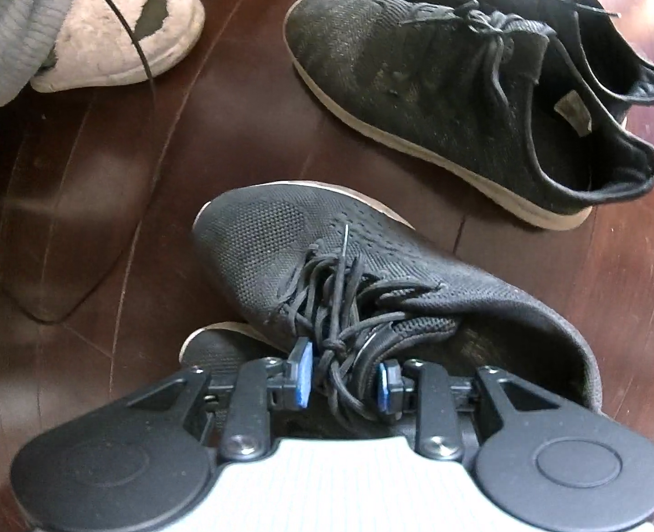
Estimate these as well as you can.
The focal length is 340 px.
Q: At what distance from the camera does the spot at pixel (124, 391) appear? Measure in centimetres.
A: 23.9 cm.
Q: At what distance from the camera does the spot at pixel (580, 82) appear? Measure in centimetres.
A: 13.9 cm.
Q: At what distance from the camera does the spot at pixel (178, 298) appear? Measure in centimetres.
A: 23.5 cm.
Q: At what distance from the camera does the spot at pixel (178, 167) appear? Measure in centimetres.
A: 23.5 cm.
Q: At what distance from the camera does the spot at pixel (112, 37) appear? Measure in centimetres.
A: 17.6 cm.
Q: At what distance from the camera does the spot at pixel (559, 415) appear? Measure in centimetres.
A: 5.6 cm.
